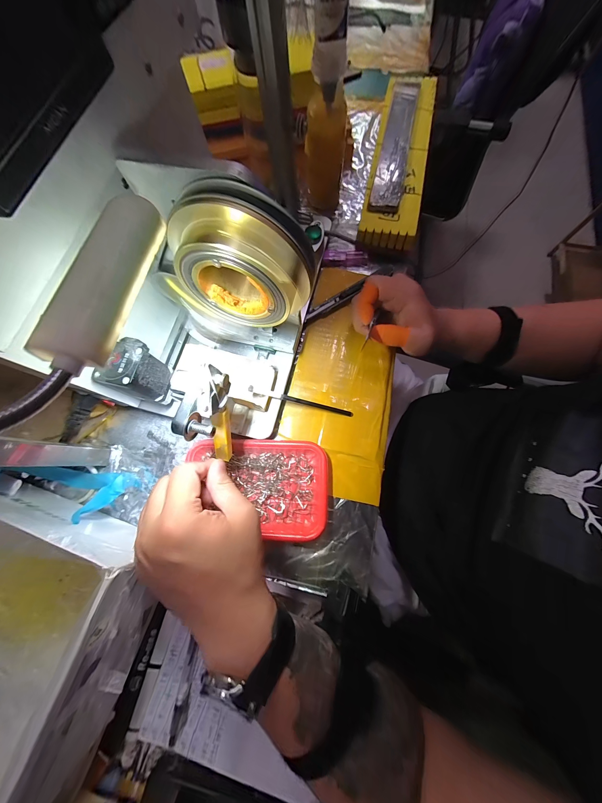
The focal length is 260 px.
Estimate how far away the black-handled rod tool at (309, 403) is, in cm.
31.6
